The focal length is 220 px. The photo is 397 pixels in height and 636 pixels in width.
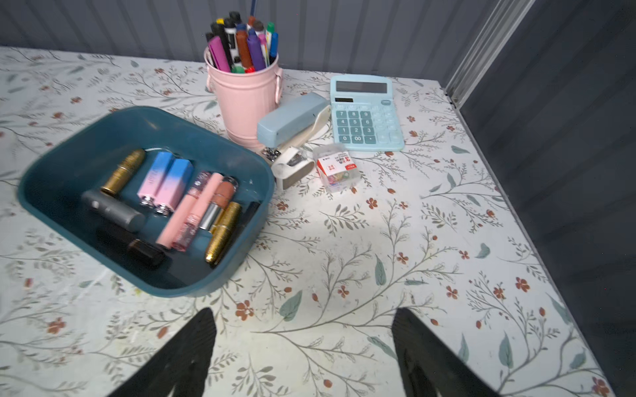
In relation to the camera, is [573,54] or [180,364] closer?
[180,364]

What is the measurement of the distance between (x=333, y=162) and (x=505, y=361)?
11.19 inches

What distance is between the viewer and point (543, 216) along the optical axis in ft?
1.14

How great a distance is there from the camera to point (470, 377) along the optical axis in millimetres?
60

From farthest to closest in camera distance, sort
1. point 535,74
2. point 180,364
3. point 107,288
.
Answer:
point 535,74 > point 107,288 > point 180,364

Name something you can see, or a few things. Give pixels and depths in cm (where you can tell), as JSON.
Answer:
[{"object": "dark teal storage box", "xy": [192, 288]}, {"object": "small clip box", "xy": [339, 167], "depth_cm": 32.3}, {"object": "gold lipstick", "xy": [123, 170], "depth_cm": 30.1}]

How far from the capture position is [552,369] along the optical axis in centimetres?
23.2

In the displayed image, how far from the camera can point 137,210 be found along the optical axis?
288 mm

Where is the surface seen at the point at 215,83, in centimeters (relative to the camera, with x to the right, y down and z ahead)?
(-12.4, -13.7, 29.4)

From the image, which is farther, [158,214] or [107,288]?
[158,214]

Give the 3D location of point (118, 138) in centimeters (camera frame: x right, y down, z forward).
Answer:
(-25.7, -7.1, 30.0)

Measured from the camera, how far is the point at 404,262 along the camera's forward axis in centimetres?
28.2

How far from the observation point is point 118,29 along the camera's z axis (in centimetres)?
44.7

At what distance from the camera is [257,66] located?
282 mm

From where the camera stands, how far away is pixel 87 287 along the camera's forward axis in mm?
240

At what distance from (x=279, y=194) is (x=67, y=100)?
0.41 m

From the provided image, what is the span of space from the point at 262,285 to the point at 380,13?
0.48m

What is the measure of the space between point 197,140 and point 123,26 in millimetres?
359
